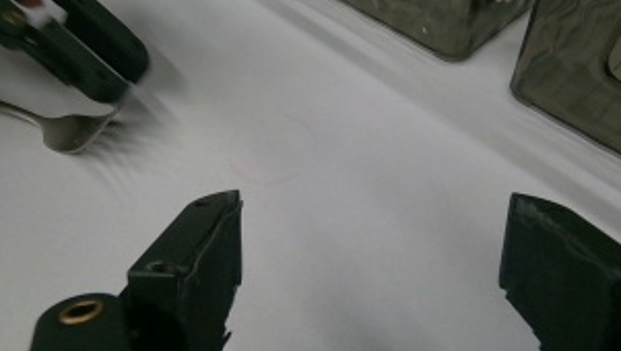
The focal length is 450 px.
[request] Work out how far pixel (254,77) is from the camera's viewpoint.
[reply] ~9.1 inches
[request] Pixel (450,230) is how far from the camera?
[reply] ~6.6 inches
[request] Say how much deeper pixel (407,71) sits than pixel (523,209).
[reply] ~5.1 inches
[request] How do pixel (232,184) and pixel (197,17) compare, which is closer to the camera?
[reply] pixel (232,184)
